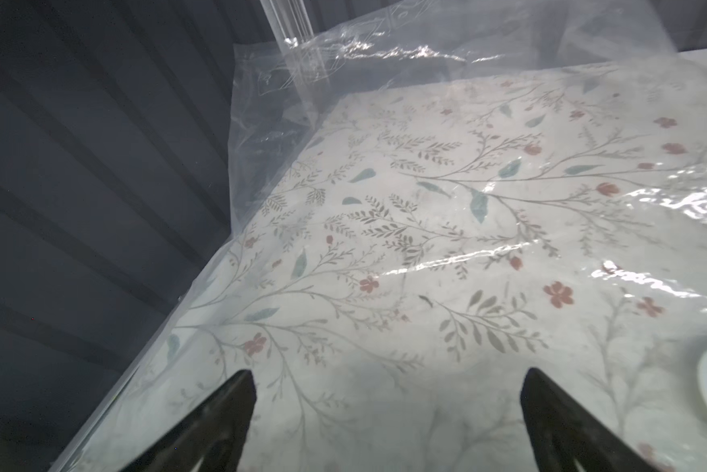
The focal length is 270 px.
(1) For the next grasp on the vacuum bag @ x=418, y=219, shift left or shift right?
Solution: right
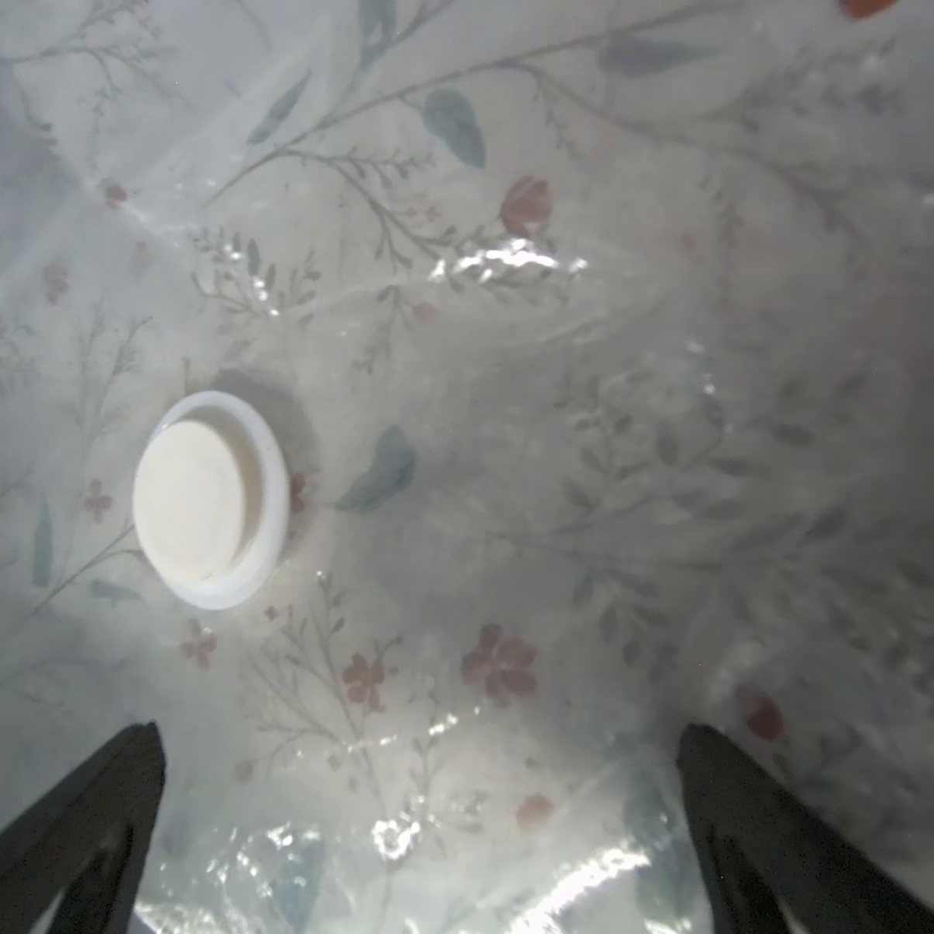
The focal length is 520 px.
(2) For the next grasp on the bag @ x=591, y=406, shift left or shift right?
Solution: right
